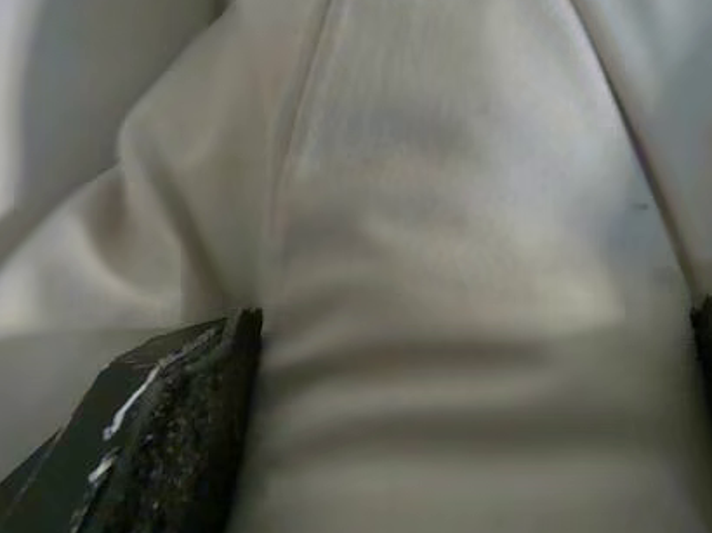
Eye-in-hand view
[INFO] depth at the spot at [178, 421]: 2.9 in
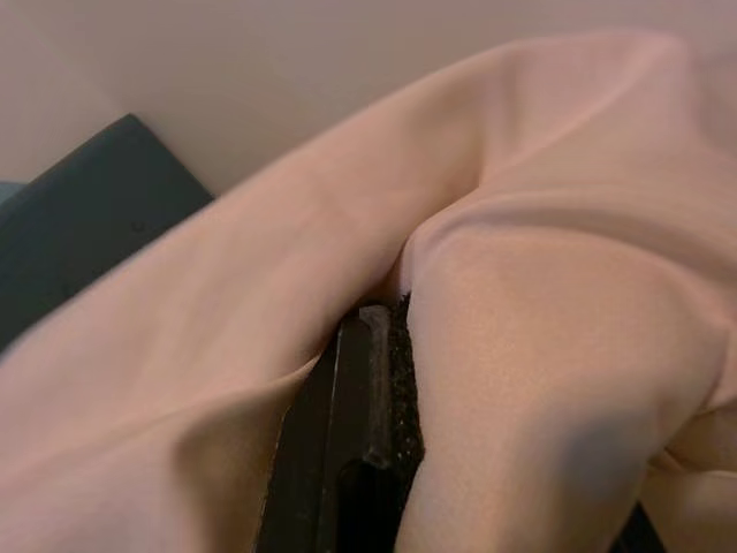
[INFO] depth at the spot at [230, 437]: 2.6 in
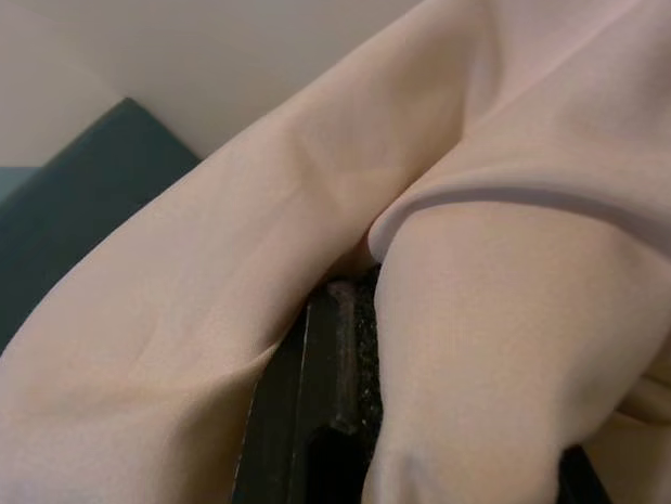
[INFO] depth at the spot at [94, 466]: 2.5 in
